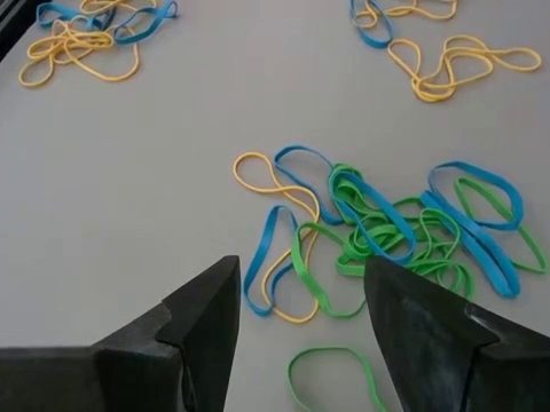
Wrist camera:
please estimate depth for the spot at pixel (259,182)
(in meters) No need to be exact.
approximately 0.28m
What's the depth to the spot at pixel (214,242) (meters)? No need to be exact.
approximately 0.25m
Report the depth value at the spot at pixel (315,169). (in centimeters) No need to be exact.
approximately 28cm
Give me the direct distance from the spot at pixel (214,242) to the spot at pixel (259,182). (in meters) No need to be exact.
approximately 0.06m
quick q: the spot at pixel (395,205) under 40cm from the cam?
yes
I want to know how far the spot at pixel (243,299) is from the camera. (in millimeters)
approximately 231mm
